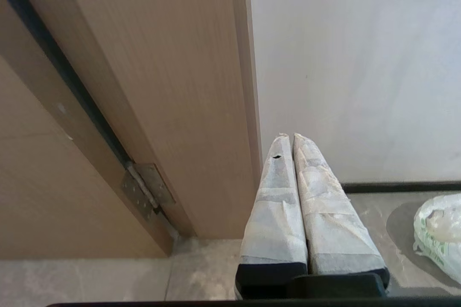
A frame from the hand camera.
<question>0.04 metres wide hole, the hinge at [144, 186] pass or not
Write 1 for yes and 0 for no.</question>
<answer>0</answer>
